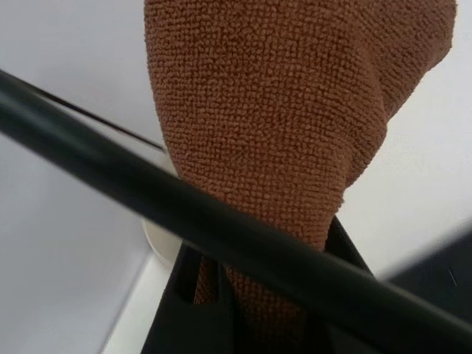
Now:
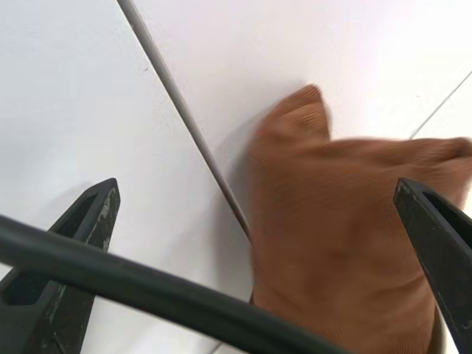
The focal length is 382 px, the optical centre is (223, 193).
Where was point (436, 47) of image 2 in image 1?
out of view
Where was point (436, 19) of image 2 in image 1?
out of view
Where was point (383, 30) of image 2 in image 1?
out of view
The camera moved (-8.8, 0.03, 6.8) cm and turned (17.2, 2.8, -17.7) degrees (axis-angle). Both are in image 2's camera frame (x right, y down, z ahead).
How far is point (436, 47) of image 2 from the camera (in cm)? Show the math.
In image 1: out of view, so can't triangulate
Depth by eye ≈ 28.1 cm
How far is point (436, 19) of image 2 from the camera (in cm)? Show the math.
In image 1: out of view, so can't triangulate
Depth by eye ≈ 26.1 cm
